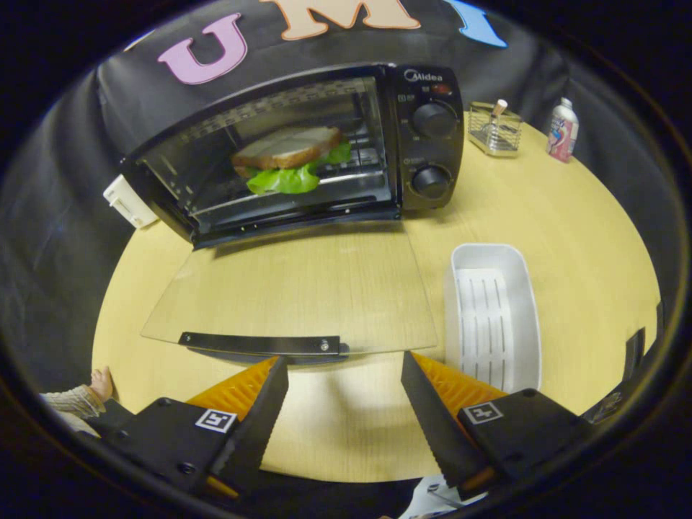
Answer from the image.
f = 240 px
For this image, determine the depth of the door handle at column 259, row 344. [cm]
17.3
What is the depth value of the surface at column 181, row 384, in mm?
197
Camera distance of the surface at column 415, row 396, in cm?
10.7
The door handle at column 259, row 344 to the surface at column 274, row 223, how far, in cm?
16.7
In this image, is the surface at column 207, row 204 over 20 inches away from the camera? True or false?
False.
